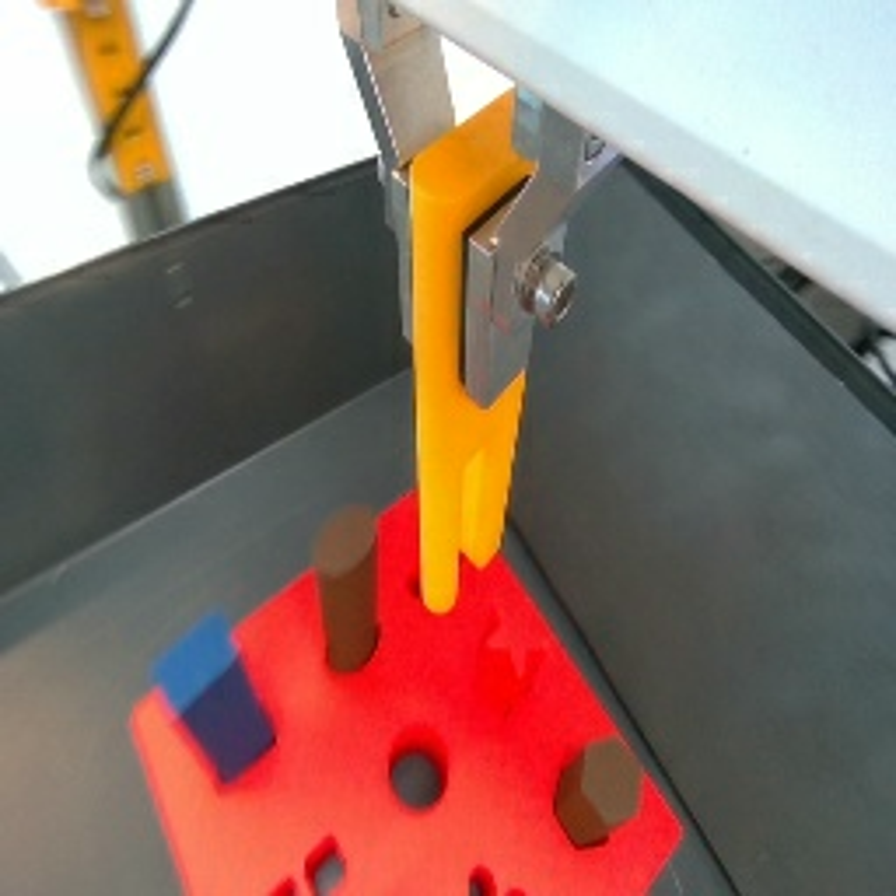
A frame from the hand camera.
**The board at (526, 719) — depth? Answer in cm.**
33.0 cm

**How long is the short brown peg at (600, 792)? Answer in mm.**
53 mm

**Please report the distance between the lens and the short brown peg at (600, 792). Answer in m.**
0.267 m

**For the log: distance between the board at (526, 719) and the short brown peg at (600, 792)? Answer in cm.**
6.8 cm

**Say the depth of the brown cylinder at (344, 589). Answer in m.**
0.264 m

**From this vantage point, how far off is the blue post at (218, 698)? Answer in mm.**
238 mm

